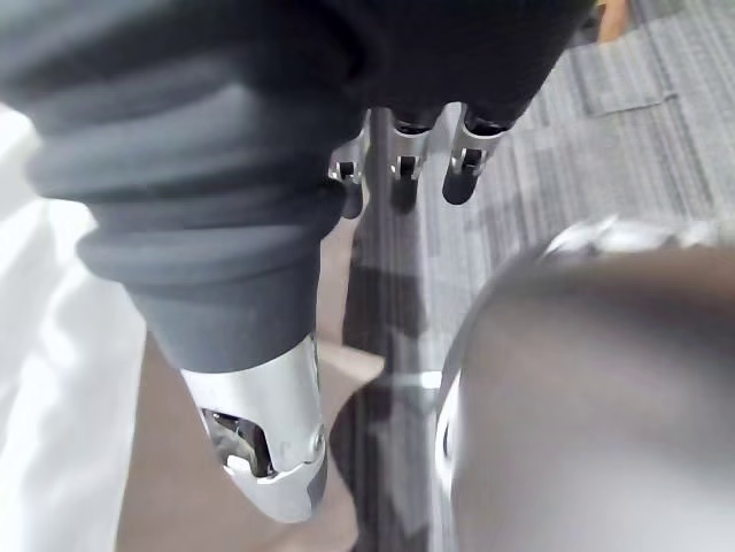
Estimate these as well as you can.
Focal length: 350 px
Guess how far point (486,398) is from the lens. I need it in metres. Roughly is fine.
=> 0.13 m.
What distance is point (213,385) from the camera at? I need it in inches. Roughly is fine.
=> 3 in.
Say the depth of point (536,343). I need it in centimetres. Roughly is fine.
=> 13 cm.
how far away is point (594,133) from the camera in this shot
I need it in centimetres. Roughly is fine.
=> 65 cm.
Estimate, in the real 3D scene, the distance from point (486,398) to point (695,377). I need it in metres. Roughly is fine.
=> 0.06 m.
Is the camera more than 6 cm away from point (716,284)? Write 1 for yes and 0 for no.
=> 1
